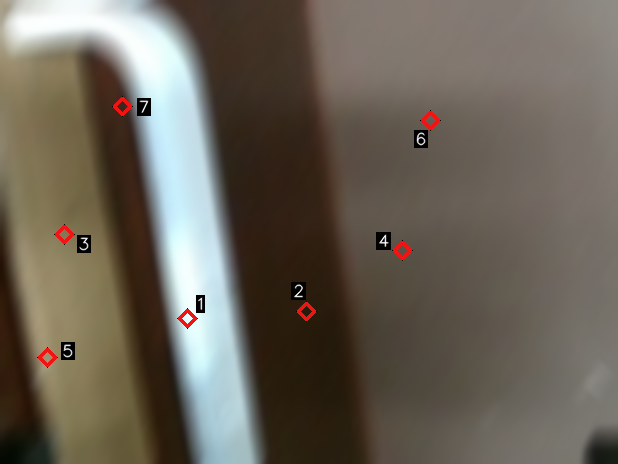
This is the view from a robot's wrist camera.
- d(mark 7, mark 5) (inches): 2.2
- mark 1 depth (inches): 6.9
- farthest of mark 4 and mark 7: mark 4
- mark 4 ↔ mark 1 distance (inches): 6.2
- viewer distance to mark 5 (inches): 7.0
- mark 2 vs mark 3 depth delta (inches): 4.5
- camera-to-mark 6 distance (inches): 12.0
